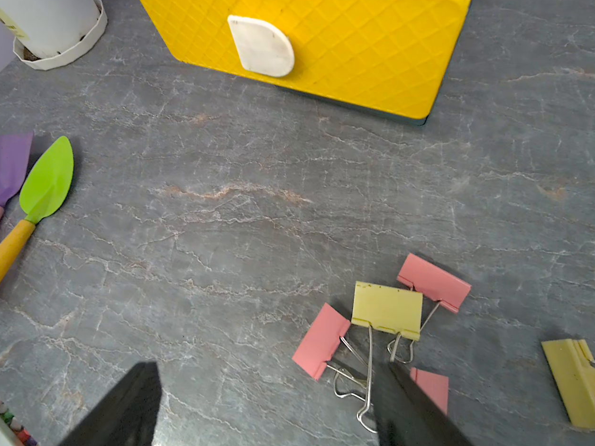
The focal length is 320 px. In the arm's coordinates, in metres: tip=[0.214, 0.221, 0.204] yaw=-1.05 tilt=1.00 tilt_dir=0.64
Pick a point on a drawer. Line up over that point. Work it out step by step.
Drawer: at (369, 21)
Going straight down, the gripper lands at: (307, 394)
Error right in the picture ≈ 0.049 m
Error up in the picture ≈ 0.136 m
Picture right, in the arm's axes = (cos(yaw), sin(yaw)) = (cos(-1.05), sin(-1.05)) = (0.498, -0.867)
Picture up, in the arm's axes = (-sin(yaw), cos(yaw)) = (0.867, 0.498)
Move = error right · picture right + error up · picture up = 0.049 · (0.498, -0.867) + 0.136 · (0.867, 0.498) = (0.142, 0.025) m
Goal = tip + move = (0.214, 0.221) + (0.142, 0.025) = (0.356, 0.246) m
Distance to move = √(0.142² + 0.025²) = 0.144 m
Lined up to begin with (within 0.02 m)? 0.144 ≥ 0.02, so no
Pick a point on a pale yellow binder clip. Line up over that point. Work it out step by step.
Pale yellow binder clip: at (587, 397)
Going straight down, the gripper lands at: (307, 394)
Error right in the picture ≈ 0.187 m
Error up in the picture ≈ -0.001 m
Picture right, in the arm's axes = (cos(yaw), sin(yaw)) = (cos(-1.05), sin(-1.05)) = (0.498, -0.867)
Picture up, in the arm's axes = (-sin(yaw), cos(yaw)) = (0.867, 0.498)
Move = error right · picture right + error up · picture up = 0.187 · (0.498, -0.867) + (-0.001) · (0.867, 0.498) = (0.092, -0.163) m
Goal = tip + move = (0.214, 0.221) + (0.092, -0.163) = (0.306, 0.058) m
Distance to move = √(0.092² + (-0.163)²) = 0.187 m
Lined up to begin with (within 0.02 m)? 0.187 ≥ 0.02, so no
